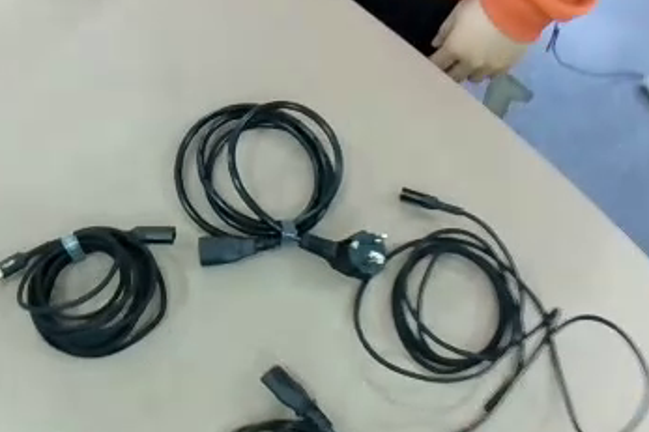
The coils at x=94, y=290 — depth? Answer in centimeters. roughly 52.1 centimeters
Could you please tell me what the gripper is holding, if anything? Nothing; no gripper is visible.
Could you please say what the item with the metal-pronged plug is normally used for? Supplying mains power to a device.
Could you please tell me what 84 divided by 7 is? 12
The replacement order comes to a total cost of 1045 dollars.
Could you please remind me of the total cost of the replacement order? 1045 dollars
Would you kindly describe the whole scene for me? Several black cables lie coiled on a pale tabletop, some of them fastened with ties. At the upper right, a person's hand and an orange sleeve are visible by the table's edge, with a bluish floor beyond.
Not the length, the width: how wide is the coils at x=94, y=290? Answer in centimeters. roughly 11.8 centimeters
